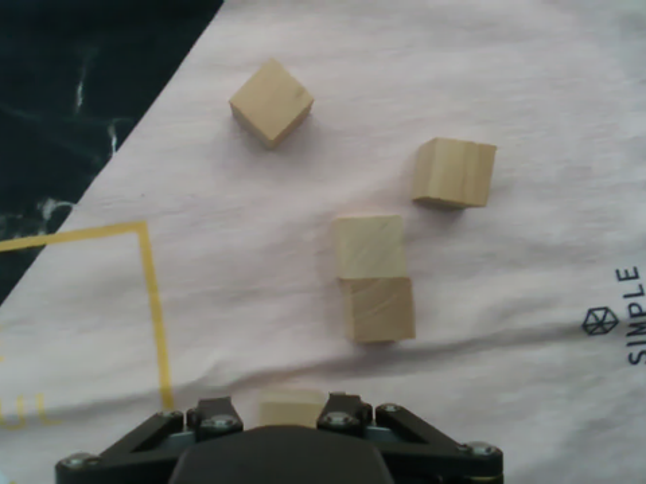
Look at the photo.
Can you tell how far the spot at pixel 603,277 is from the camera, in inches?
Its depth is about 13.0 in.
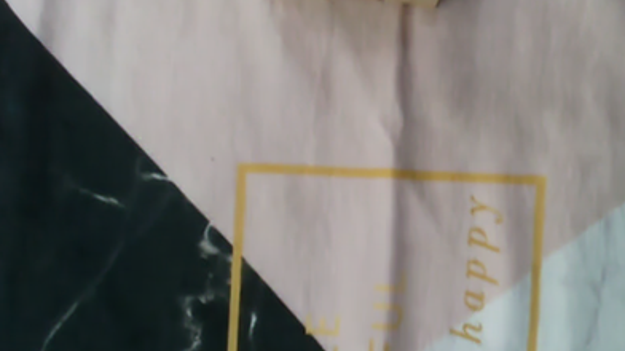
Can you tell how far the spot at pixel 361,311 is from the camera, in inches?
Its depth is about 15.5 in.
